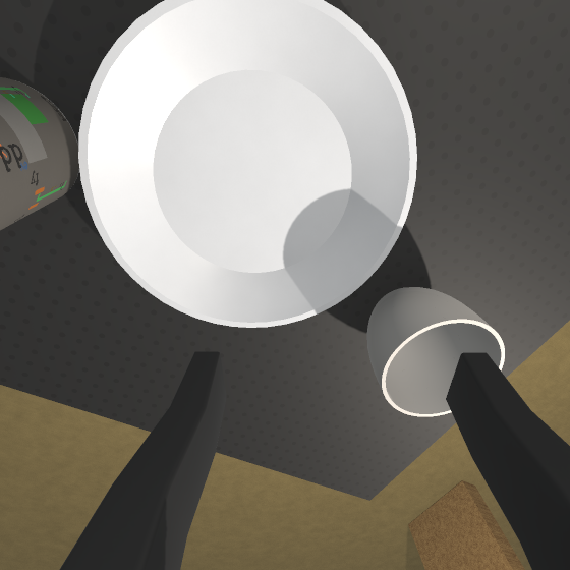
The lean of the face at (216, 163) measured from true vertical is 90°.
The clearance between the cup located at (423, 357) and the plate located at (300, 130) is 2.7 centimetres.
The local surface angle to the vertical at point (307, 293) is 59°.
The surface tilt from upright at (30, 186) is 0°.
